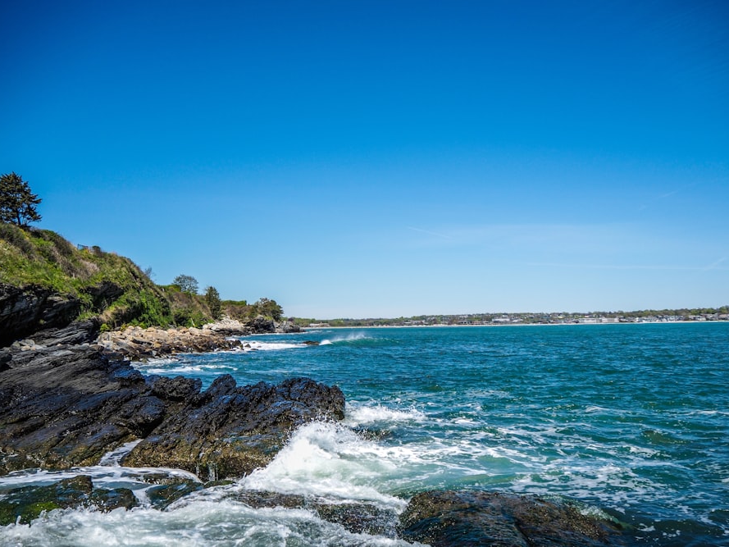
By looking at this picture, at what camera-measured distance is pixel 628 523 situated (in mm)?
8398

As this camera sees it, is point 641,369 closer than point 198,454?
No

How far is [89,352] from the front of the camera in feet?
85.2

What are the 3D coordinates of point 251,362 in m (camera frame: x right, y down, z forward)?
(-11.34, 8.96, 44.15)

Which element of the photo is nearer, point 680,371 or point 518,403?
point 518,403

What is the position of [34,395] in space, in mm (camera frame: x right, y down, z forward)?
(-12954, 4814, 17523)

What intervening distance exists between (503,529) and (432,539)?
4.04 feet

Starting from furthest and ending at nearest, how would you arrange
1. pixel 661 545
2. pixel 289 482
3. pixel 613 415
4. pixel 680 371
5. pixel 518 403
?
pixel 680 371 > pixel 518 403 > pixel 613 415 > pixel 289 482 > pixel 661 545

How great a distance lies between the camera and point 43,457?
41.3 ft

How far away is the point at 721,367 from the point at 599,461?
30481 millimetres

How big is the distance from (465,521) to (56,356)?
83.2 feet

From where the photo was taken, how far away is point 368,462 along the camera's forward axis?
1256cm

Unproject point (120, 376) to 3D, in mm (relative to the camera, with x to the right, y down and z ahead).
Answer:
(-11662, 4961, 21197)

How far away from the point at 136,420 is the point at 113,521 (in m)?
6.96

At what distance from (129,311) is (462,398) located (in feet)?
168

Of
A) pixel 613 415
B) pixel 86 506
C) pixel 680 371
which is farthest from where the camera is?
pixel 680 371

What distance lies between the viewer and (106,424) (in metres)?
14.7

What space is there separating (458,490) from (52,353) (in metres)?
25.8

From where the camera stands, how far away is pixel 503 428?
54.0 feet

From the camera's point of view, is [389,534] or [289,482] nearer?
[389,534]

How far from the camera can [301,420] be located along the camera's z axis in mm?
15076

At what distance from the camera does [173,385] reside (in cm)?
1790

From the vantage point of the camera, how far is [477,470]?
1182 cm
